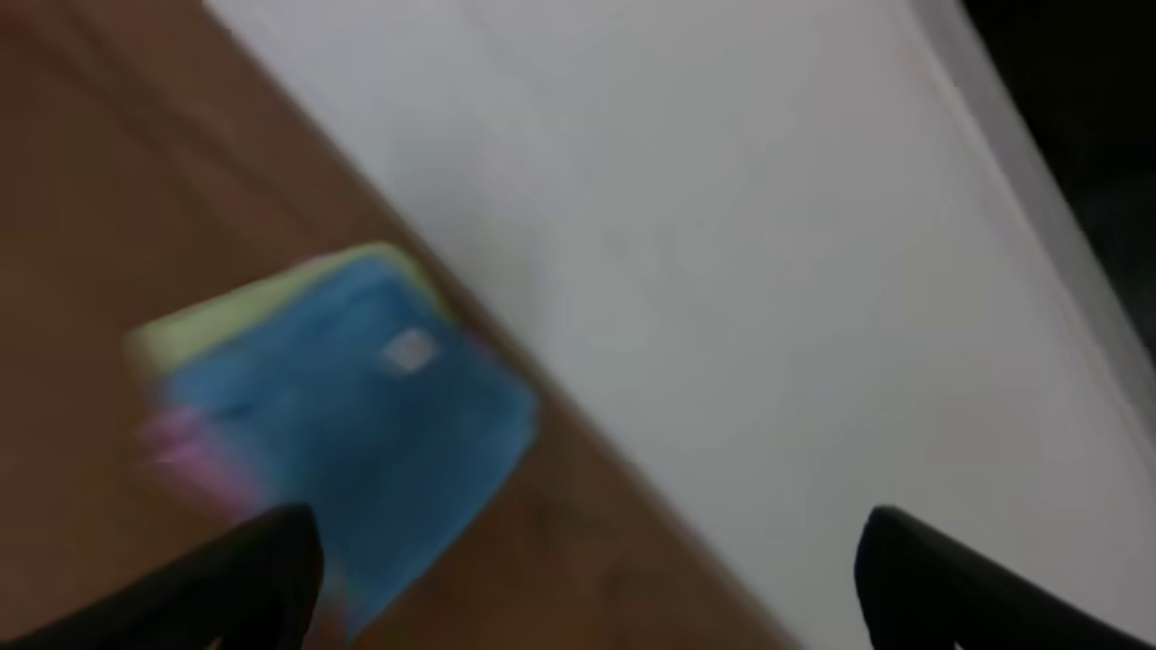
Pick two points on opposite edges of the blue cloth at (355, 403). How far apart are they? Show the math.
Actual span ≈ 15.5 cm
Edge pixels: (283, 309), (456, 534)
Span in the image = √((456 − 283)² + (534 − 309)²) = 284 px
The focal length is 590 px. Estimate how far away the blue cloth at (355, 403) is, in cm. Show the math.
Depth = focal length × actual span ÷ span in the image = 590 × 15.5 ÷ 284 = 32.2 cm
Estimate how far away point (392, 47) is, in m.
0.434
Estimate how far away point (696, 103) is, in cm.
39.3
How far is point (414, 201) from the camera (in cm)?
49.6
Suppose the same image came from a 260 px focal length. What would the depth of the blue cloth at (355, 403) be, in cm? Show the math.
Depth = focal length × actual span ÷ span in the image = 260 × 15.5 ÷ 284 = 14.2 cm
